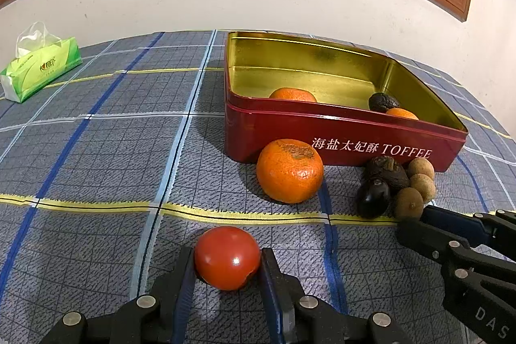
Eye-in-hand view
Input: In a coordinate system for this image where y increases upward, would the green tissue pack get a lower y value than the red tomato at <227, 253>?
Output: no
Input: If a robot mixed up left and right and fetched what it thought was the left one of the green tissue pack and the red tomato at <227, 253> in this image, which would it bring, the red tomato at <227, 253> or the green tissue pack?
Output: the red tomato
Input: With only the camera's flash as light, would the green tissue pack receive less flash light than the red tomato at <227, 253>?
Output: yes
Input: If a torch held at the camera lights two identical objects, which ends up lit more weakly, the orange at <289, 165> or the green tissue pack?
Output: the green tissue pack
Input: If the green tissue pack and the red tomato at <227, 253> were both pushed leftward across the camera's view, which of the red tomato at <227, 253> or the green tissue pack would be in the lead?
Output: the green tissue pack
